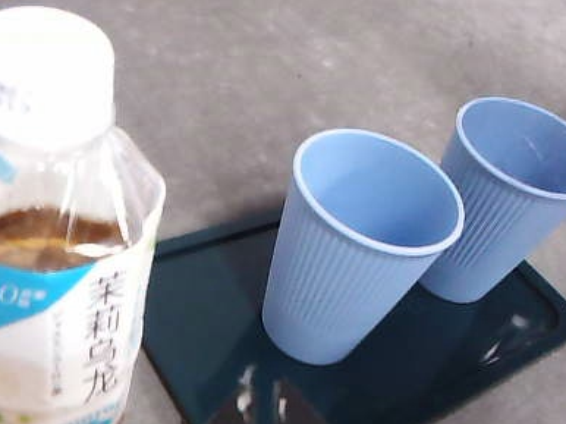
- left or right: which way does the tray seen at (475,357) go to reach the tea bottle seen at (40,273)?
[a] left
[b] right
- [a] left
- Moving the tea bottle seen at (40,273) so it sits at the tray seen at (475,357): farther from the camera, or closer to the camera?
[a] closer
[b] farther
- [b] farther
